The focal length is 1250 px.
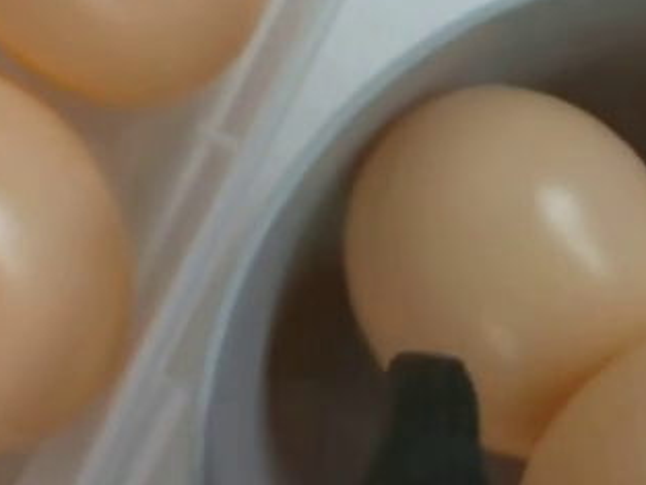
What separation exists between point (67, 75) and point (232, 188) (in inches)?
1.77

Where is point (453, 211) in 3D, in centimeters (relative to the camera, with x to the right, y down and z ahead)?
(1.4, -0.3, 13.3)

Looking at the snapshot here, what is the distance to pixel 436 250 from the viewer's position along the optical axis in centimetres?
13.4

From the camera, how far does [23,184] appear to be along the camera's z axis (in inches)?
5.46

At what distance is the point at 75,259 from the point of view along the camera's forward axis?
140 millimetres

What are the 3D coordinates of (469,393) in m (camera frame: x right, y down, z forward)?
(0.012, 0.013, 0.107)

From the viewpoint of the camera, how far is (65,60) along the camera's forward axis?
142mm

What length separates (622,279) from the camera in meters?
0.13

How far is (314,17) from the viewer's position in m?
0.19

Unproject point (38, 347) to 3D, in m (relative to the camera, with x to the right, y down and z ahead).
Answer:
(-0.031, 0.012, 0.138)

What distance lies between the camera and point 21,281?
5.36 inches

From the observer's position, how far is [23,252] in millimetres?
137

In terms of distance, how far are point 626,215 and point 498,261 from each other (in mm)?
15

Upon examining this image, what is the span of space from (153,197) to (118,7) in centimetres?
5.2

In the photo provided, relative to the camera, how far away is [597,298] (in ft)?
0.43
